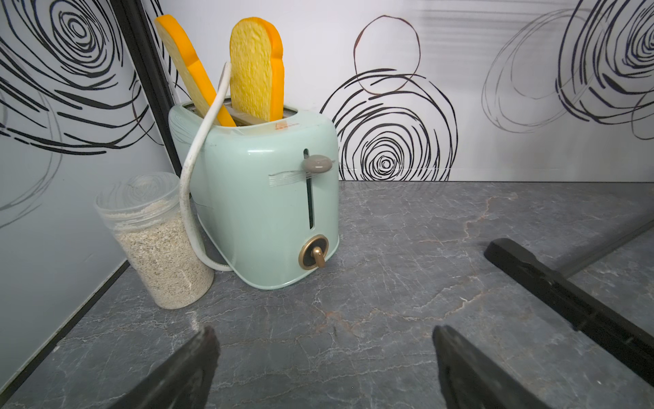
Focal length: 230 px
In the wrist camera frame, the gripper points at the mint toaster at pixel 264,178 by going up.
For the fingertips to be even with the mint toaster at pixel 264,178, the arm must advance 121 mm.
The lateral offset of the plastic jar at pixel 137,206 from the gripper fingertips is 155 mm to the left.
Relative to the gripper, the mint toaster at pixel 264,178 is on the left.
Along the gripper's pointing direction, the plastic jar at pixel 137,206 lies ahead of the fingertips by 106 mm.
